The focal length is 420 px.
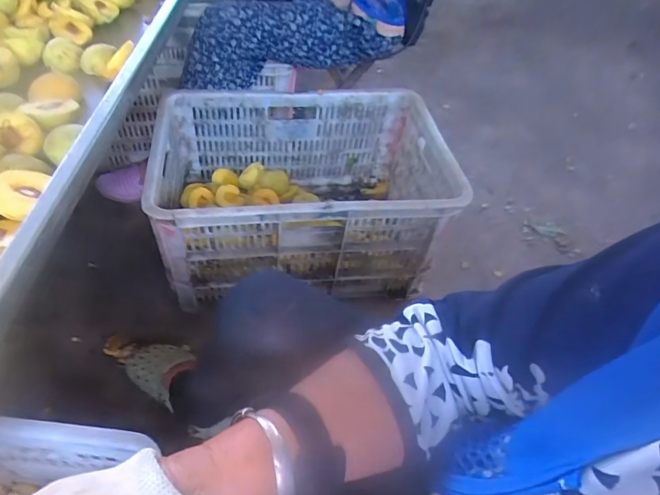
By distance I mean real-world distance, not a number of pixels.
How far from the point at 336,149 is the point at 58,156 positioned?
1.954 feet

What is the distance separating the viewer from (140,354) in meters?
0.704

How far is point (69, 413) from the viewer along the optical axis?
656mm

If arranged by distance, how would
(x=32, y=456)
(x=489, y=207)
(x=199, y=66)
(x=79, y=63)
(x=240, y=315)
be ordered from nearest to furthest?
(x=240, y=315) → (x=32, y=456) → (x=79, y=63) → (x=199, y=66) → (x=489, y=207)

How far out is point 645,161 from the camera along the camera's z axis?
1331 mm

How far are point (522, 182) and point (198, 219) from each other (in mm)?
920

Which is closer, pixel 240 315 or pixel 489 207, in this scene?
pixel 240 315

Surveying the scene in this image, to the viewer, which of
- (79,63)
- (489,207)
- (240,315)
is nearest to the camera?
(240,315)

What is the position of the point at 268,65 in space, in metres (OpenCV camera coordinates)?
(-0.126, -0.371, 0.854)

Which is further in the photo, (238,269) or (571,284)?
(238,269)

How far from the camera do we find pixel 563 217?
111.5 cm

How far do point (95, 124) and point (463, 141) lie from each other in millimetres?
1034

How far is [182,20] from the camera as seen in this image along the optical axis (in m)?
1.054

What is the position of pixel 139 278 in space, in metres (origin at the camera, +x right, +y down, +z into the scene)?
(-0.409, 0.065, 0.872)

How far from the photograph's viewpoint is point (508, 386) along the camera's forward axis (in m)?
0.278

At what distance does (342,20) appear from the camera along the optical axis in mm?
832

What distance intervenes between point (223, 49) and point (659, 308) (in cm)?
78.6

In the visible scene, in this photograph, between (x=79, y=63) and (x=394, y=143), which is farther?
(x=394, y=143)

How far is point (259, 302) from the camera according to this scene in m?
0.350

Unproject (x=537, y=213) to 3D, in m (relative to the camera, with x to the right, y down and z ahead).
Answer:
(0.517, -0.084, 1.120)

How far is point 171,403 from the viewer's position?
2.105 feet

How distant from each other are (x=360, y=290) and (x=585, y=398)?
633 millimetres

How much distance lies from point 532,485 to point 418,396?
0.087m
